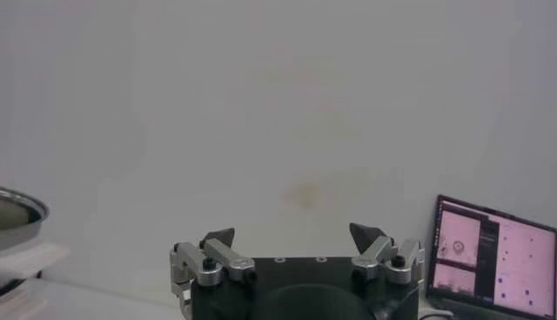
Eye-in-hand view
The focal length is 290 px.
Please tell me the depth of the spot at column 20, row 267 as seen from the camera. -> 0.282m.
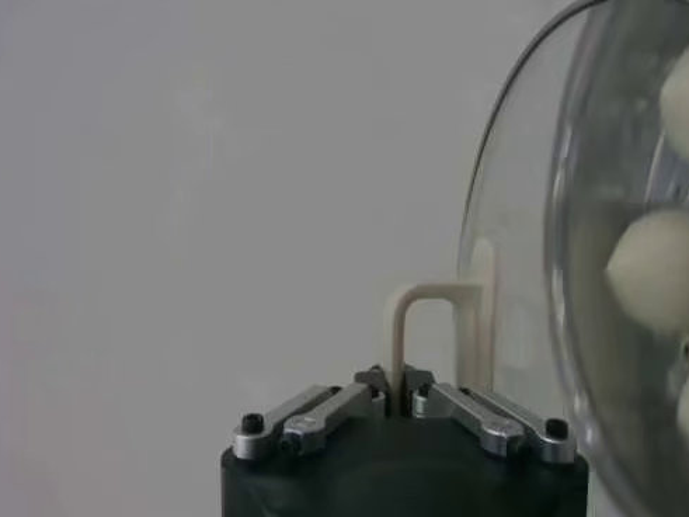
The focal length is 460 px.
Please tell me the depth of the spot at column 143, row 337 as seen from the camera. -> 0.549m.
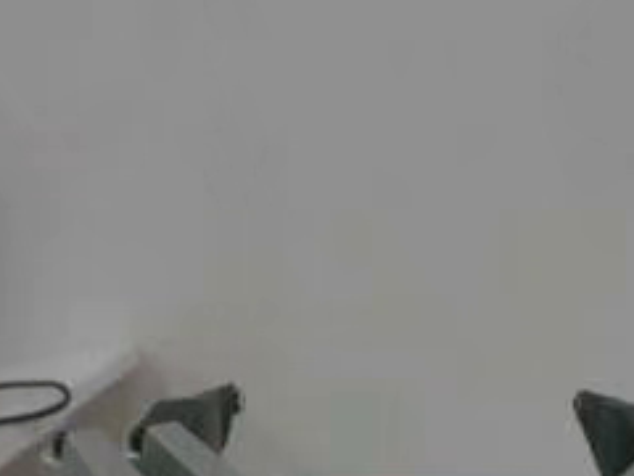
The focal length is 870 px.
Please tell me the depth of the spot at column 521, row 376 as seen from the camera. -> 0.681m.
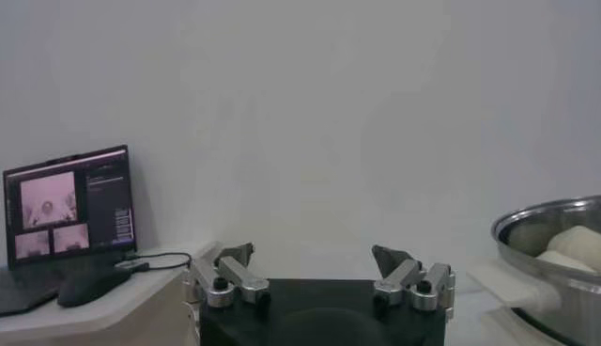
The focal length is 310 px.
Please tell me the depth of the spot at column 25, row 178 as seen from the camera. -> 0.774m.
